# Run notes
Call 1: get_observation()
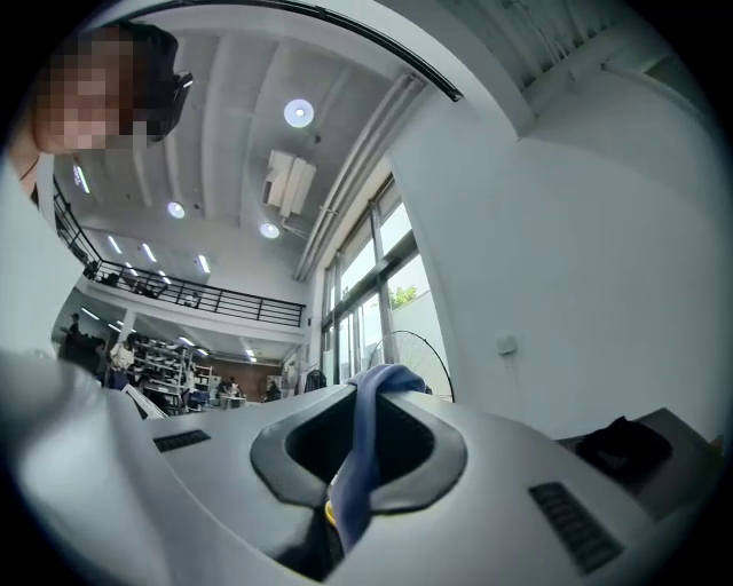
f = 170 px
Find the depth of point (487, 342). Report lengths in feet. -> 3
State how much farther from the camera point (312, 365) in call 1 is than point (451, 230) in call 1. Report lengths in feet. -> 8
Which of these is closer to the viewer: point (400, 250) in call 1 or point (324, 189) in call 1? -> point (400, 250) in call 1
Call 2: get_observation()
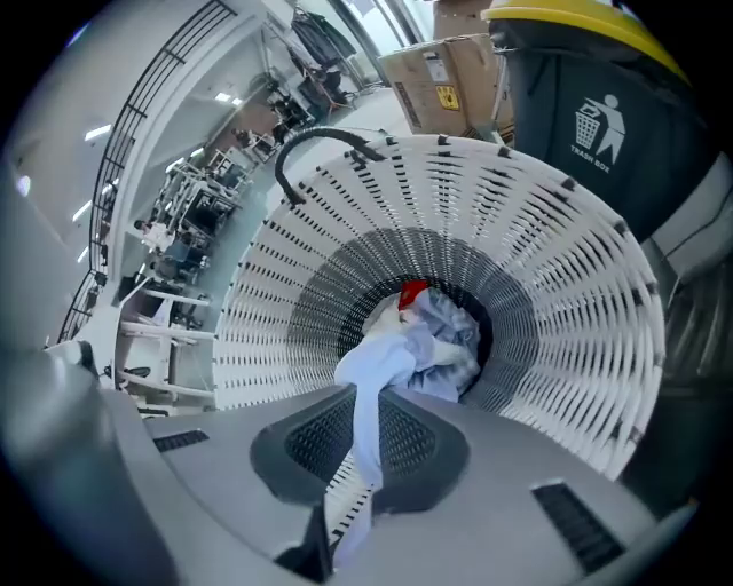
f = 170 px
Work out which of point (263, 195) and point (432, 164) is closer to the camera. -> point (432, 164)
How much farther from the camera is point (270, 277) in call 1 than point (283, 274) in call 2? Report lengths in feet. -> 16
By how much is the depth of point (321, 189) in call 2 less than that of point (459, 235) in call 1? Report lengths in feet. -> 3
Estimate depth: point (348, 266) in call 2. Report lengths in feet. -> 1
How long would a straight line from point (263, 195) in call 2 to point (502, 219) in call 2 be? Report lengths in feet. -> 8
